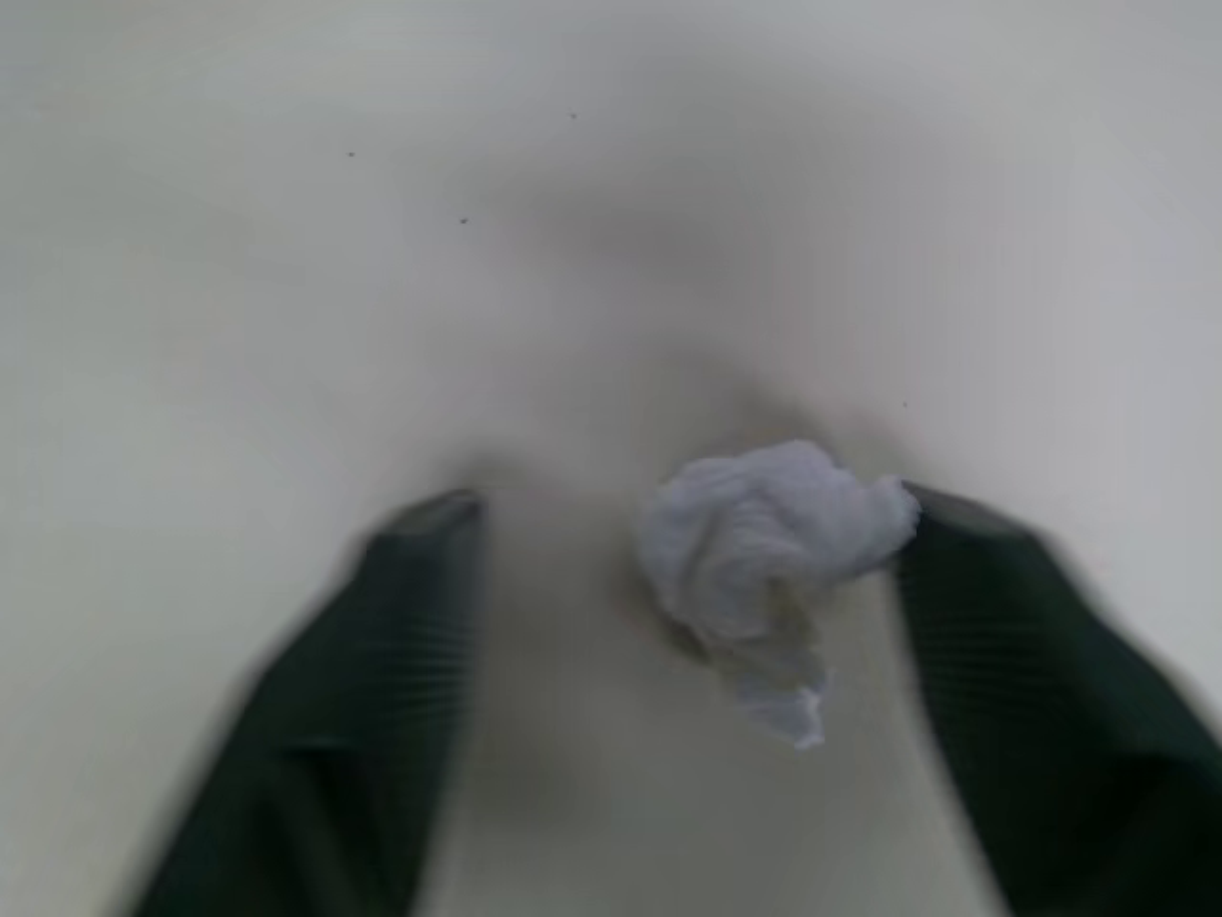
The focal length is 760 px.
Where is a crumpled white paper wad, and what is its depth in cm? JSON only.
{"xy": [762, 543], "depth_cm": 9.0}
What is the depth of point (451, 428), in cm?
11.3
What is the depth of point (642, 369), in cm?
11.7
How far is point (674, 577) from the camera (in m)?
0.098
